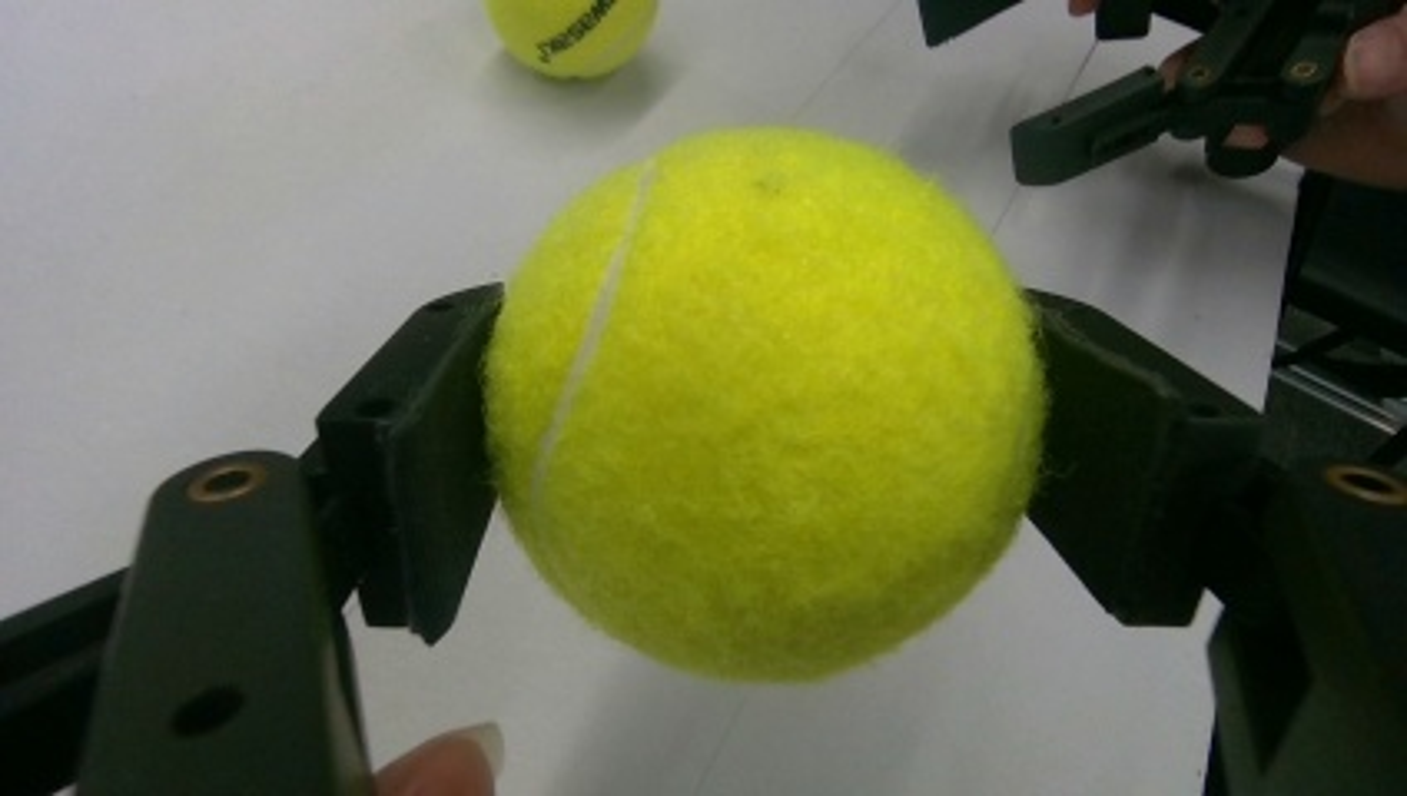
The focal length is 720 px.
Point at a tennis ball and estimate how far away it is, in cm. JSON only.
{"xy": [764, 393], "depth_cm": 7.6}
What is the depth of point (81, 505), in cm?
17.8
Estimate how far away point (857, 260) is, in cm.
8.0
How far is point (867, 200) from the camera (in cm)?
8.5
